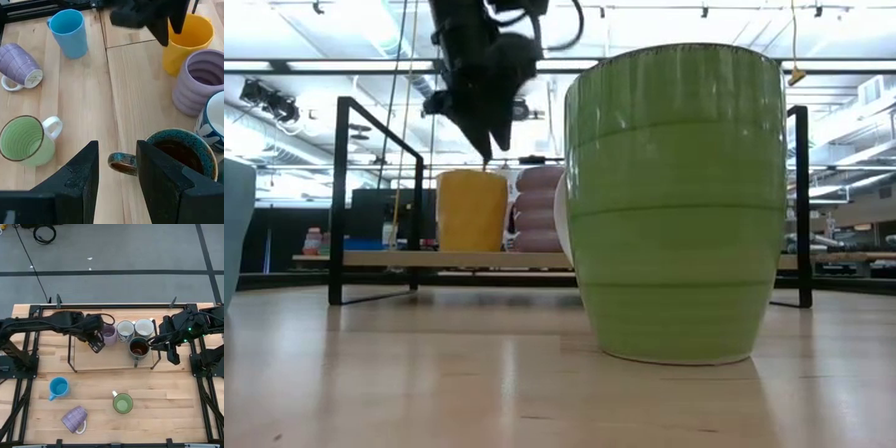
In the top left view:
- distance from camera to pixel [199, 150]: 29 cm
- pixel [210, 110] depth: 31 cm
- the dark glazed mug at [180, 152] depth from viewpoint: 31 cm
